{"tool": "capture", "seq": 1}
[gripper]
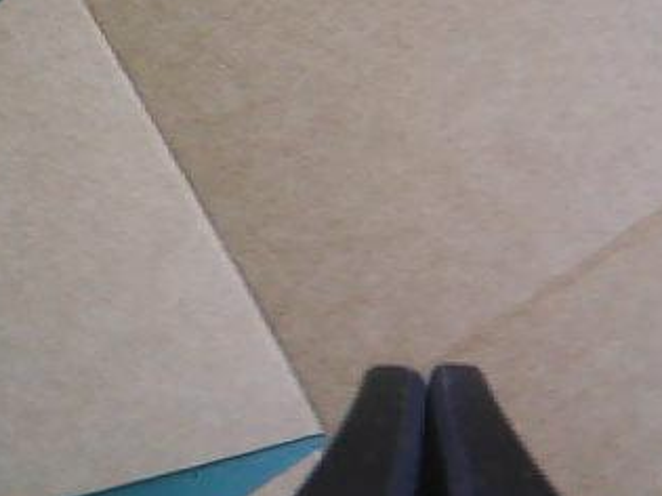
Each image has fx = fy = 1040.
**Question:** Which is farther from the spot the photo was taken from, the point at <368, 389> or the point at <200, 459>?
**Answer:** point at <200, 459>

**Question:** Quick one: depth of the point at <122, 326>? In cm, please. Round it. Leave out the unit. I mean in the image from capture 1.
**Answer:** 30

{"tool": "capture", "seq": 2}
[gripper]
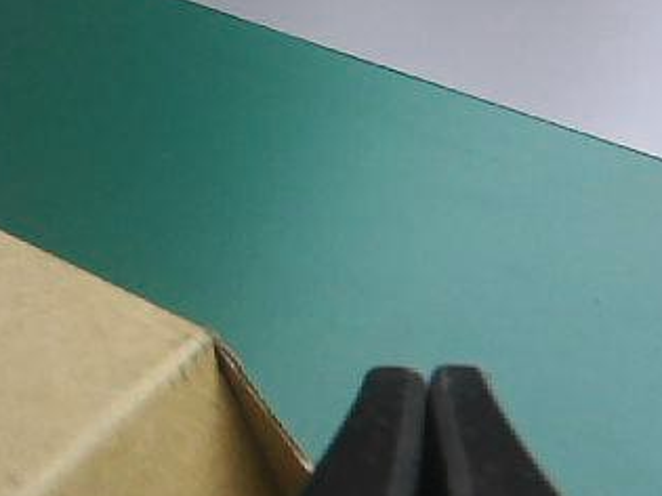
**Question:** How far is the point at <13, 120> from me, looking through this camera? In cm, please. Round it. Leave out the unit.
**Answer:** 63

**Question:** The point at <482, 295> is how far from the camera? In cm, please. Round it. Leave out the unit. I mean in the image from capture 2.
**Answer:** 58

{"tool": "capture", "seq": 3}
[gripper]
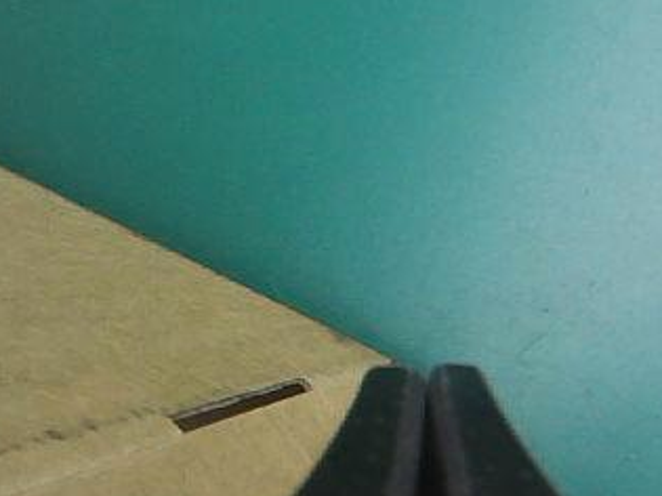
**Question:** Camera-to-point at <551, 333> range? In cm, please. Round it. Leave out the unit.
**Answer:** 32

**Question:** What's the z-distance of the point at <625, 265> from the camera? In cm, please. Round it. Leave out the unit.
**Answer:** 32

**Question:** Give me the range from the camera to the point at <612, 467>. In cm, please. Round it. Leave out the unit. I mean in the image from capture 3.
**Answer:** 31

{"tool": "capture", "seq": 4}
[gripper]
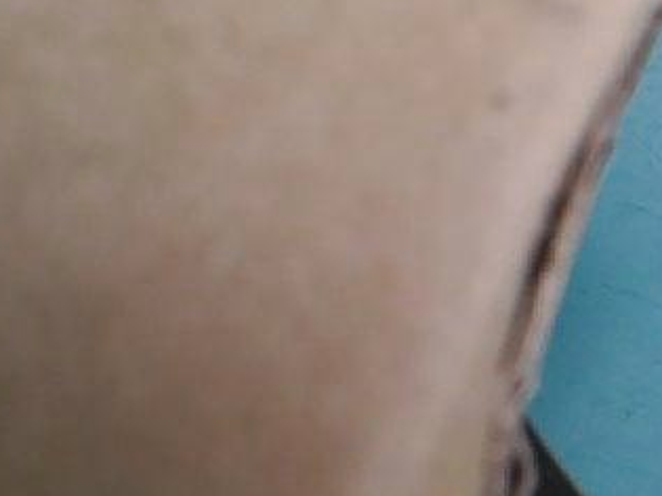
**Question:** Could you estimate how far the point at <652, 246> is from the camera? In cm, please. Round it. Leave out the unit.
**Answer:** 26

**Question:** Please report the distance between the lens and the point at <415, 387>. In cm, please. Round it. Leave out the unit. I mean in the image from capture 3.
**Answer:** 11

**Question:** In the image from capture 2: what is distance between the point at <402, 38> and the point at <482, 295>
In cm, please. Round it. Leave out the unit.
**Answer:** 151

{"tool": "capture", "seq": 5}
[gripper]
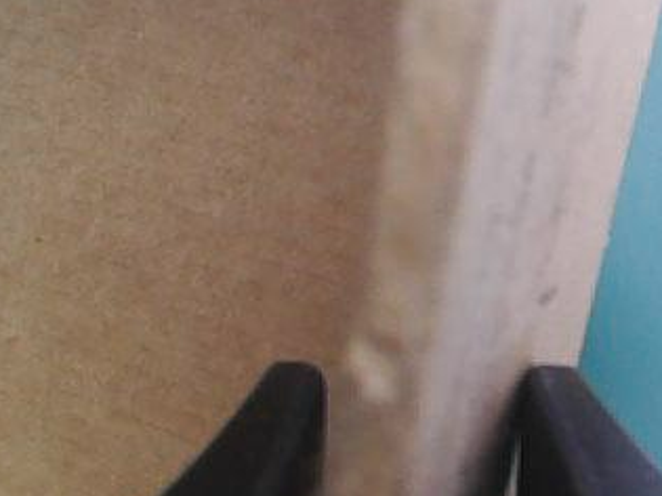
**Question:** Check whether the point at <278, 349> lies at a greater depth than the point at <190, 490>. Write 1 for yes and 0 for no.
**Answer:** 1

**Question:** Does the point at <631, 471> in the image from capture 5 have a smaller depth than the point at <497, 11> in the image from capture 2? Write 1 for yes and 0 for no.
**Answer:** 1

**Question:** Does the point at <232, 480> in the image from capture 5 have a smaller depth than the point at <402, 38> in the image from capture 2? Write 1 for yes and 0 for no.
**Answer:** 1

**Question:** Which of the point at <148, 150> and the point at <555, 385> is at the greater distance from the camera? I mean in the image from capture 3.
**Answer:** point at <148, 150>

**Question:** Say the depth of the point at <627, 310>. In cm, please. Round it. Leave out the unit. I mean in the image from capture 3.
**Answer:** 32

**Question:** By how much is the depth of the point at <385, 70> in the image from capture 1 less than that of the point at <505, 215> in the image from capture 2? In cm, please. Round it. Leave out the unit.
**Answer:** 34

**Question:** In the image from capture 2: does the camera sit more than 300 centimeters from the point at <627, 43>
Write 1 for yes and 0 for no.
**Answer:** 0

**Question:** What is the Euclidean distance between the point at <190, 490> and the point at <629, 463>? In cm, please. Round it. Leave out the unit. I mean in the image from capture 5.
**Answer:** 4

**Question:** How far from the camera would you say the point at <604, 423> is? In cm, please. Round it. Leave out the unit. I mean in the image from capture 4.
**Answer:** 27

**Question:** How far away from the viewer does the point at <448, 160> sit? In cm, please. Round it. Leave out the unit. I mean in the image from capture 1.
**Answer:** 27

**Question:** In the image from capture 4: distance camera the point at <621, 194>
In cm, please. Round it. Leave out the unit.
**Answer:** 26

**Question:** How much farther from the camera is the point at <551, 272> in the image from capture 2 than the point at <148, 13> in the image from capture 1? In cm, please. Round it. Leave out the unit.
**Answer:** 28

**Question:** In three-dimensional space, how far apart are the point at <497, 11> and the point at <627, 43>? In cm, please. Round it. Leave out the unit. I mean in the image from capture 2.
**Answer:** 28

